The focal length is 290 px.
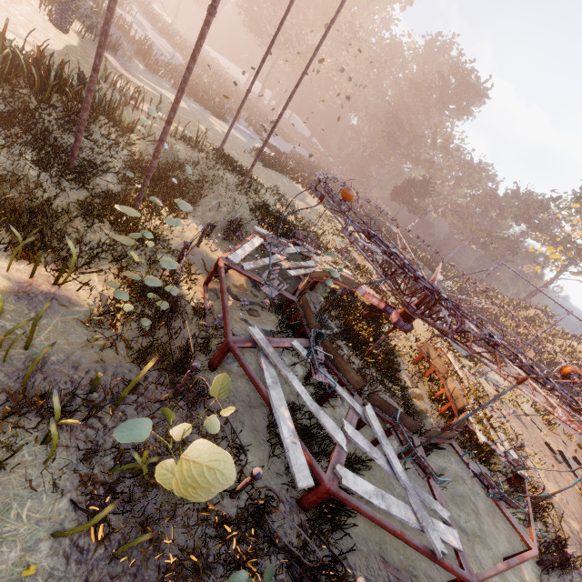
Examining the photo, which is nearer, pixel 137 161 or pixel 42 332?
pixel 42 332

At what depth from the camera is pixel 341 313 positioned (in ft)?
39.8

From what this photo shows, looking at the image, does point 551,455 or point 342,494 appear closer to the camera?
point 342,494

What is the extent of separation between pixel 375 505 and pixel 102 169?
1200cm

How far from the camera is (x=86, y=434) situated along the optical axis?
13.9 feet

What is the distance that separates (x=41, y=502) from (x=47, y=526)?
0.90 ft

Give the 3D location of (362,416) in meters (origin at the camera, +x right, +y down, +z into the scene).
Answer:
(1.64, 2.87, 6.67)

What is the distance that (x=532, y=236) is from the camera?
1896 inches

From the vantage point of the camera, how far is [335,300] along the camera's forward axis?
11.9 metres

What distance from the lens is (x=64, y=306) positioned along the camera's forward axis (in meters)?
5.61

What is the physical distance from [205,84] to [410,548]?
41.1 m

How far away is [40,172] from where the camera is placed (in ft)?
25.5

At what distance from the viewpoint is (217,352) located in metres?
6.24

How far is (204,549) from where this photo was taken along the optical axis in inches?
158

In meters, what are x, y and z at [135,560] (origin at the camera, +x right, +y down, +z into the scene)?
(-1.89, 3.26, 3.52)

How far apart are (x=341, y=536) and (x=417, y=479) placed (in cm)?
360

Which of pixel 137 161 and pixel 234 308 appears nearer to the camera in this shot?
pixel 234 308

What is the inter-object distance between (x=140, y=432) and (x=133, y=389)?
2334 millimetres

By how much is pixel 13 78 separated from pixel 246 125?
1254 inches

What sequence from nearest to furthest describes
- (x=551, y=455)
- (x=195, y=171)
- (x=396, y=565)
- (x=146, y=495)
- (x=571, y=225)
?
(x=146, y=495)
(x=396, y=565)
(x=195, y=171)
(x=551, y=455)
(x=571, y=225)

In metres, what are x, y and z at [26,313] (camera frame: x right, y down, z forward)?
(-4.54, 0.38, 5.00)

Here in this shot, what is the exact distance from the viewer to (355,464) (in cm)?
706

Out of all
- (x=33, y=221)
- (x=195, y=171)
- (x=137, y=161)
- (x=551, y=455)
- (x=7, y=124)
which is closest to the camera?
(x=33, y=221)
